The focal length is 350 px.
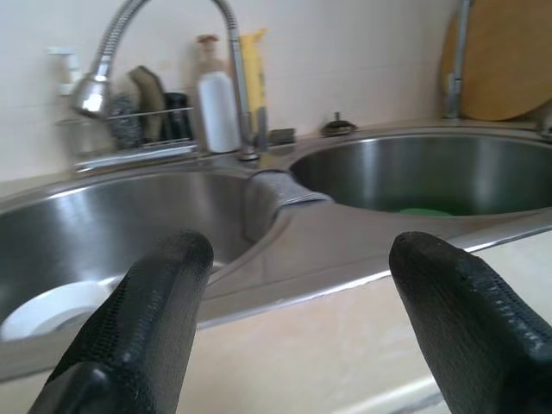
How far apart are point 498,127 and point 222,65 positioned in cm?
49.4

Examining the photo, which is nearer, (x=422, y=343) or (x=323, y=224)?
(x=422, y=343)

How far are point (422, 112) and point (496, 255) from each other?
0.672m

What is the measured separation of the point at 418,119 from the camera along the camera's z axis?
79.4 centimetres

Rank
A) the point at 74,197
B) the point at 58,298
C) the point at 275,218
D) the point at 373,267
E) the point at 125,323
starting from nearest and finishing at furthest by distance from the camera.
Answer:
1. the point at 125,323
2. the point at 373,267
3. the point at 275,218
4. the point at 58,298
5. the point at 74,197

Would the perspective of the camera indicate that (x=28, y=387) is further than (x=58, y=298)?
No

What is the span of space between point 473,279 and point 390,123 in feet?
2.460

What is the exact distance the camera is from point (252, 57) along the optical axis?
0.602m

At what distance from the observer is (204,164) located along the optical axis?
579 mm

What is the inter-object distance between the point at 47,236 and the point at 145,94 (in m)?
0.252

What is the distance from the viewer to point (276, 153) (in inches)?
23.77

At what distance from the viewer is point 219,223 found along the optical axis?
1.801ft

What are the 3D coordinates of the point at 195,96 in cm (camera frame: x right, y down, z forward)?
(-15.0, -19.9, 63.4)

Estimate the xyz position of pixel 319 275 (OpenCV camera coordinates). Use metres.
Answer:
(0.026, 0.045, 0.225)

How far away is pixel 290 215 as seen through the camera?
1.126 ft

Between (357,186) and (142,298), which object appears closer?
(142,298)

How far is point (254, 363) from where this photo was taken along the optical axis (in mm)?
159

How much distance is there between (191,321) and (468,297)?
0.201 ft

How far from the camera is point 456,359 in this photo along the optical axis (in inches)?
2.75

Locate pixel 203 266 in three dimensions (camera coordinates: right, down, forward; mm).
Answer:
(-21, 17, 97)

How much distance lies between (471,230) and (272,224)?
6.61 inches

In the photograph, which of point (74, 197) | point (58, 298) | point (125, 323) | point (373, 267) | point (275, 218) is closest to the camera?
point (125, 323)

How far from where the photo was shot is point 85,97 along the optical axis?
35.7 cm
